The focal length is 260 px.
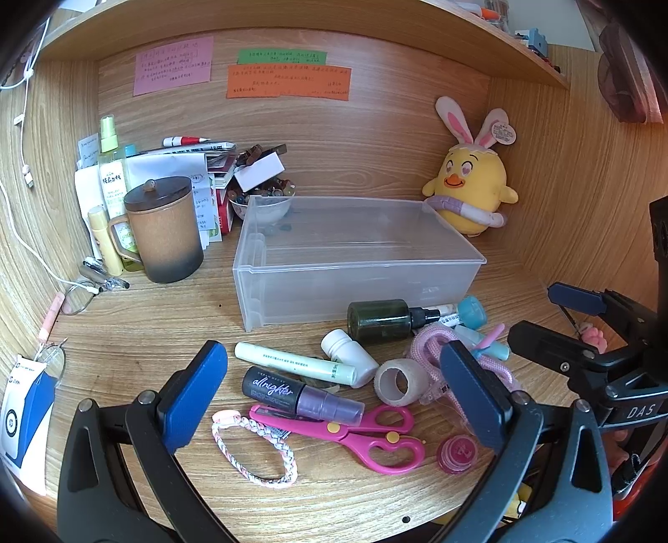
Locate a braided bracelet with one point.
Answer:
(250, 451)

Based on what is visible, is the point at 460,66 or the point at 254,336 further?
the point at 460,66

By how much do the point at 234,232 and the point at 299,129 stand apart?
20.8cm

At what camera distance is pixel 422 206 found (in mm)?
367

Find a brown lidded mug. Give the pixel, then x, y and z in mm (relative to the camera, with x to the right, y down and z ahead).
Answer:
(165,230), at (-185, -44, 236)

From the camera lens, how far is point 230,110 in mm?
340

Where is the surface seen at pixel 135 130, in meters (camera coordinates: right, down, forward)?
(-0.345, -0.244, 0.296)

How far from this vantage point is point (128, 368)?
0.17 meters

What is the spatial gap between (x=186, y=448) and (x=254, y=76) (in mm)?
484

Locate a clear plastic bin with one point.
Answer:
(358, 259)

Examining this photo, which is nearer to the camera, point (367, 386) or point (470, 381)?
point (470, 381)

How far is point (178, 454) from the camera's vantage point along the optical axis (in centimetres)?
12.8

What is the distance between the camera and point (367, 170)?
468mm

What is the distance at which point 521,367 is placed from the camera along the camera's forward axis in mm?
215

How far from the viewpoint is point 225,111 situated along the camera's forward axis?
0.34 meters

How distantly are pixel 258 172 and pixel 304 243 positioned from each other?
0.13 m

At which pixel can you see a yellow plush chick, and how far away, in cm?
(469, 188), 38.3 cm

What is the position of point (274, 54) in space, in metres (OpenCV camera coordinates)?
(-0.096, -0.349, 0.297)

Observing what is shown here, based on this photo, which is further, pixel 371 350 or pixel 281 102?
pixel 281 102

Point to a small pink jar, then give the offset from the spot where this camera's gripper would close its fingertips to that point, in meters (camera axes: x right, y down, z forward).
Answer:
[456,453], offset (0.095, 0.106, 0.012)

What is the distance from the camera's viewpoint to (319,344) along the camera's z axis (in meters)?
0.24

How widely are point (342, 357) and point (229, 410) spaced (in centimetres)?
9.9
